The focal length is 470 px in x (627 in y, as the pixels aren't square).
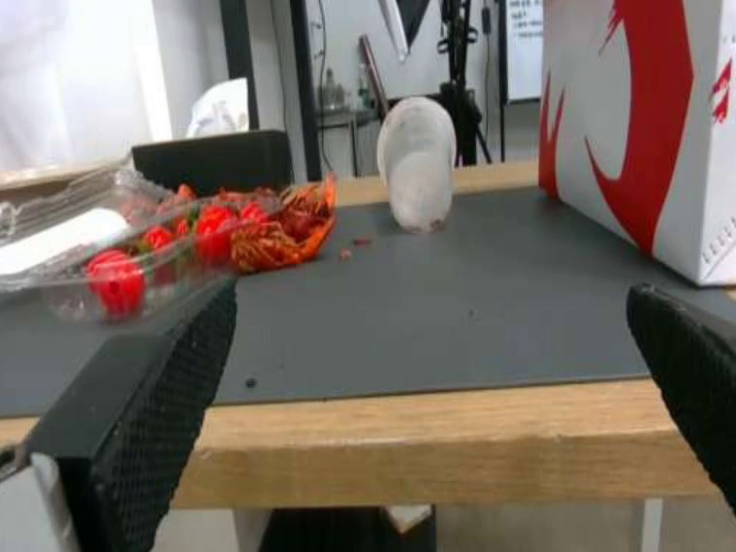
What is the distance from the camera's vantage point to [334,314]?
0.949 feet

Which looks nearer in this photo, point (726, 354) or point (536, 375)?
point (726, 354)

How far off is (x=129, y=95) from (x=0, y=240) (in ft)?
1.578

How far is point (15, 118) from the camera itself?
0.914 m

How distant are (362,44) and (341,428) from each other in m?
2.666

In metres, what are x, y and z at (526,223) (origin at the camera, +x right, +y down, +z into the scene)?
(0.141, -0.035, 0.416)

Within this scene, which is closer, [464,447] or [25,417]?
[464,447]

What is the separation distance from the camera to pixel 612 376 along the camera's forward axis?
0.189 m

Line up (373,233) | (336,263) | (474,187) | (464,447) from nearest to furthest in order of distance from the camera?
1. (464,447)
2. (336,263)
3. (373,233)
4. (474,187)

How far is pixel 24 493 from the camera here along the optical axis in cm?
6.5

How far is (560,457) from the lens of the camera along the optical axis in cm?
16.5

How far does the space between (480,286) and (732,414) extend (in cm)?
21.4

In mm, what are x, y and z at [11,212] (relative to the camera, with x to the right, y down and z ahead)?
(-320, -43, 437)

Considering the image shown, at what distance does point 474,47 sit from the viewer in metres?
2.513

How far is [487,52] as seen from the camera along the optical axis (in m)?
2.497

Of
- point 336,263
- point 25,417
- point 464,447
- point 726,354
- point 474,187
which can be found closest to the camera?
point 726,354

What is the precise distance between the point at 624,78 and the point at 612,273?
102 mm

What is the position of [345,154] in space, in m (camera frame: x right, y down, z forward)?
(-0.087, -0.364, 1.906)

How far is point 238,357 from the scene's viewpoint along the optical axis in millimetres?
254

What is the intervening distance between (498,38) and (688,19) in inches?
94.29

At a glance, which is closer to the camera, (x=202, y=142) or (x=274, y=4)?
(x=202, y=142)

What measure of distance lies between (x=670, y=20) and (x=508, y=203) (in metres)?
0.249

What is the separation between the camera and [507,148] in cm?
271.5
